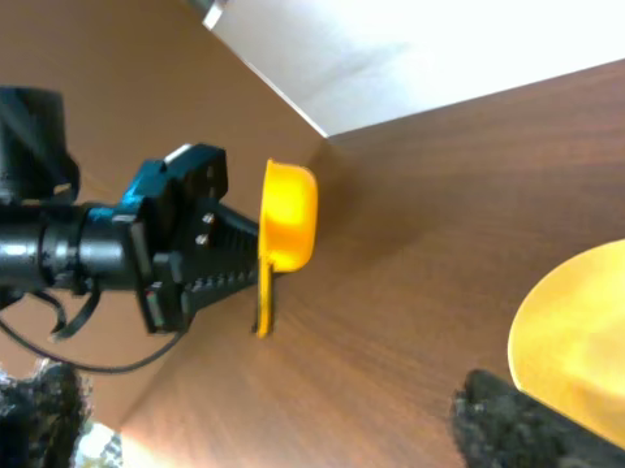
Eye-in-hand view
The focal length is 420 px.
Operator: Distance of the bright-yellow scoop seen at (292, 195) from the gripper fingertips in cm?
Robot: 14.1 cm
